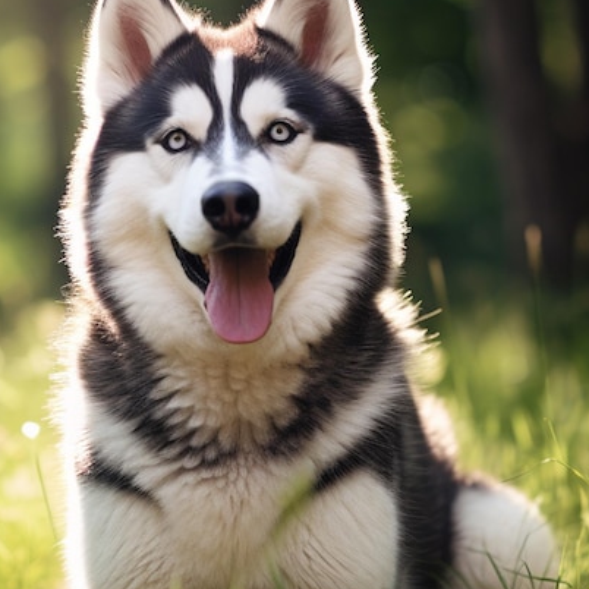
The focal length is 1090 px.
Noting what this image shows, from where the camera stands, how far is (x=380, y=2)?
17.0m

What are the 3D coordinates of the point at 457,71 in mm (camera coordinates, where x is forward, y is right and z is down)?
(17485, 2608, -3567)

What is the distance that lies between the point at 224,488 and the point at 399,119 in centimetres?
1921

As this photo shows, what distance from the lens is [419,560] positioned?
3.74 m

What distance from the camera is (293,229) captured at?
321 cm

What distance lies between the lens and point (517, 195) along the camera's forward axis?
8301mm

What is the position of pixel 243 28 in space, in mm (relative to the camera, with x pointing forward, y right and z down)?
(3706, -172, -902)

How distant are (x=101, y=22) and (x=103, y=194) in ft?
1.99

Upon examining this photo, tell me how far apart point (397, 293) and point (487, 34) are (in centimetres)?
487

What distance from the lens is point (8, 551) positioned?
13.9 ft

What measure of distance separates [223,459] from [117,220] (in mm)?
784

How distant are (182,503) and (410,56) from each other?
49.9ft

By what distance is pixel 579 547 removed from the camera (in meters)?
3.78

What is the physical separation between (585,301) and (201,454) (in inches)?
183

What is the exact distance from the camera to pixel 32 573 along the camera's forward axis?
13.6 ft

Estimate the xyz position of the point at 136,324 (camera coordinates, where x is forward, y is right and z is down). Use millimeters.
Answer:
(3287, -477, 91)

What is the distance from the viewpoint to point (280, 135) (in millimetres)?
3276

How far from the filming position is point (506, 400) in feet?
21.0
